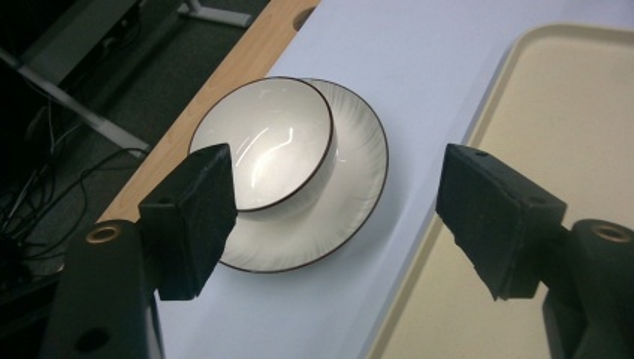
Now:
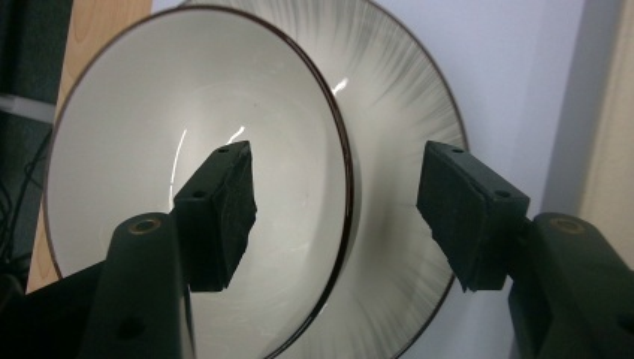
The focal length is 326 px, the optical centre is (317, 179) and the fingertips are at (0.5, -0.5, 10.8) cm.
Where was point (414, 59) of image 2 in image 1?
[377, 129]
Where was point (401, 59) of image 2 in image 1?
[372, 129]
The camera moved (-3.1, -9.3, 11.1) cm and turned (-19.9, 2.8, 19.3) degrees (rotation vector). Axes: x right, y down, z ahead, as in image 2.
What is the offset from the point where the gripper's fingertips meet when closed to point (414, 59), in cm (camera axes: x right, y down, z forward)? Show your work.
Match in image 1: (377, 129)
Lens distortion: small
Without the rotation = (377, 129) rotated by (19.9, -2.8, -19.3) degrees = (325, -13)
Shift in x = 325 - 414 = -89 px
Pixels from centre = 325 - 317 = 8 px
Depth = (focal length · move right - pixels from centre · move ahead) / shift = (326 · (-3.1) - 8 · 11.1) / (-89) = (-1010.6 - 88.8) / (-89) = -1099.4 / (-89) = 12.4 cm
Right of the camera = (x - centre x) · depth / focal length = (414 - 317) · 12.4 / 326 = 3.7 cm
Down from the camera = (y - centre y) · depth / focal length = (59 - 179) · 12.4 / 326 = -4.6 cm
From the fingertips = (right, down, depth) - fingertips = (3.7, -4.6, 12.4) - (0.5, -0.5, 10.8) = (3.2, -4.1, 1.6) cm
If I closed now, would that point be between the fingertips? no
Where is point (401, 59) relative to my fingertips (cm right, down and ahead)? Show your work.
Match in image 1: (372, 129)
Lens distortion: small
Without the rotation = (372, 129) rotated by (19.9, -2.8, -19.3) degrees = (319, -12)
Shift in x = 319 - 401 = -82 px
Pixels from centre = 319 - 317 = 2 px
Depth = (focal length · move right - pixels from centre · move ahead) / shift = (326 · (-3.1) - 2 · 11.1) / (-82) = (-1010.6 - 22.2) / (-82) = -1032.8 / (-82) = 12.6 cm
Right of the camera = (x - centre x) · depth / focal length = (401 - 317) · 12.6 / 326 = 3.2 cm
Down from the camera = (y - centre y) · depth / focal length = (59 - 179) · 12.6 / 326 = -4.6 cm
From the fingertips = (right, down, depth) - fingertips = (3.2, -4.6, 12.6) - (0.5, -0.5, 10.8) = (2.7, -4.1, 1.8) cm
If I closed now, would that point be between the fingertips? no
